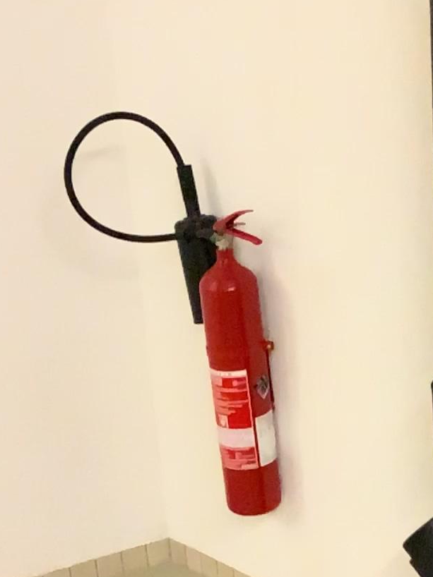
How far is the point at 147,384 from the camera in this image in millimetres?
3060

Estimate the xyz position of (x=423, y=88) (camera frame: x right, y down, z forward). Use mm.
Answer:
(387, -373, 2103)

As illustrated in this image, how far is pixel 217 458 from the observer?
2642mm

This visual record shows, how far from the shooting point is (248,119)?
8.37 feet

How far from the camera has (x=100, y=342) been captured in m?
3.02

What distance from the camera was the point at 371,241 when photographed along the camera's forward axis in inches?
91.8

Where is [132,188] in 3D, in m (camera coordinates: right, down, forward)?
(-0.22, -0.26, 2.96)

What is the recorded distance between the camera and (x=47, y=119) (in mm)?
2900

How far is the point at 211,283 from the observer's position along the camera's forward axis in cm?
257

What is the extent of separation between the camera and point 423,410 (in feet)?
7.52

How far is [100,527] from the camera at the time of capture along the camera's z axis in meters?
3.14
